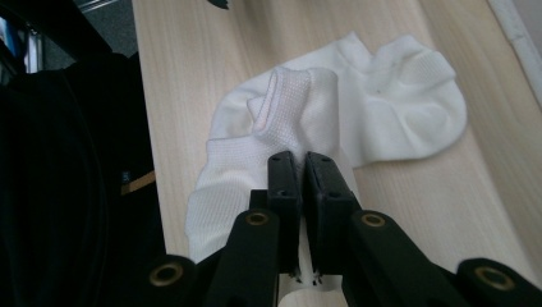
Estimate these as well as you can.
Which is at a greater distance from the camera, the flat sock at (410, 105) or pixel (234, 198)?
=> the flat sock at (410, 105)
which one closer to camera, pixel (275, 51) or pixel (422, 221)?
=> pixel (422, 221)
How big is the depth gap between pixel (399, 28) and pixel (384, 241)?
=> roughly 12.4 cm
